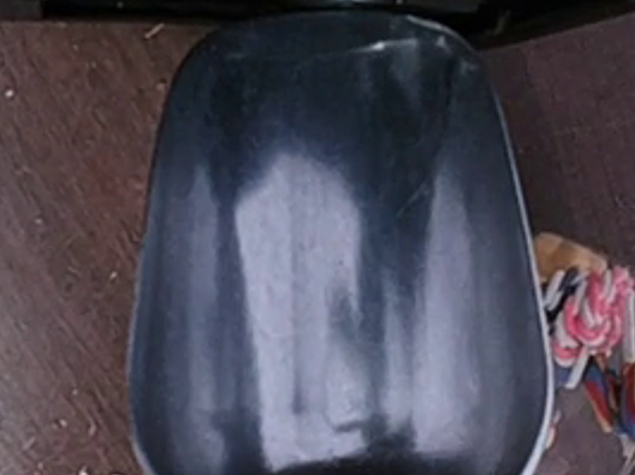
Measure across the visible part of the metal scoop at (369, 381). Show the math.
Real span ≈ 5.4 cm
Edges: (134, 411), (544, 360)
Apparent span = √((544 − 134)² + (411 − 360)²) = 413 px
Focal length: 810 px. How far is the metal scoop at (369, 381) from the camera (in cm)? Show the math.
Depth = focal length × real span ÷ apparent span = 810 × 5.4 ÷ 413 = 10.6 cm
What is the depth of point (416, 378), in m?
0.103
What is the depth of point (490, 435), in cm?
9.8
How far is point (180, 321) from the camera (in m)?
0.107
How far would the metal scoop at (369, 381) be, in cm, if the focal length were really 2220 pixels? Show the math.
Depth = focal length × real span ÷ apparent span = 2220 × 5.4 ÷ 413 = 29.0 cm
